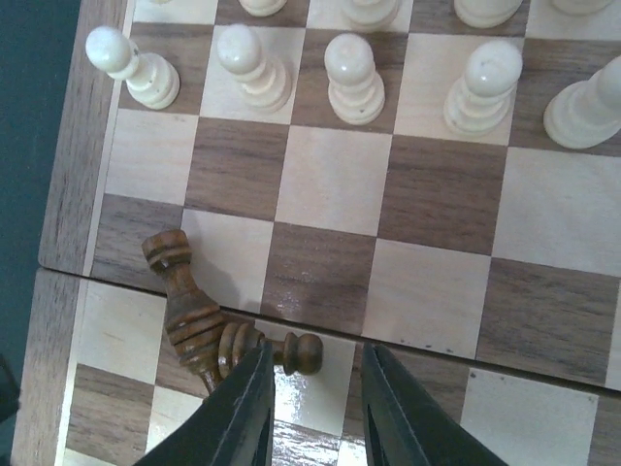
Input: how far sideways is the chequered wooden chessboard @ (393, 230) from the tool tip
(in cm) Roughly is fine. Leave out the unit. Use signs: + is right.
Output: 2
